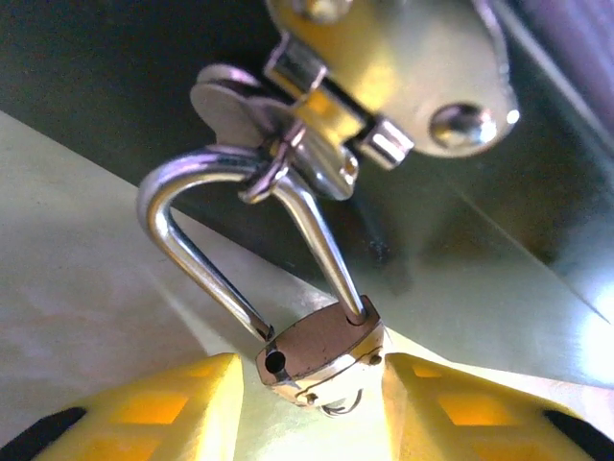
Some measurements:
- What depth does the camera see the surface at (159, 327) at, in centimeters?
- 8.9 cm.
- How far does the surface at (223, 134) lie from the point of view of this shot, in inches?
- 2.2 in or so.
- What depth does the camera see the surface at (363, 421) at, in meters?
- I'd say 0.116 m.
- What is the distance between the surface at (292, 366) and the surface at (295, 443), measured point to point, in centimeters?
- I get 3.2 cm.
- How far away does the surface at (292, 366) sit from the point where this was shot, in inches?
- It's about 3.4 in away.
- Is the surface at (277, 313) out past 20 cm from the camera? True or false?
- false
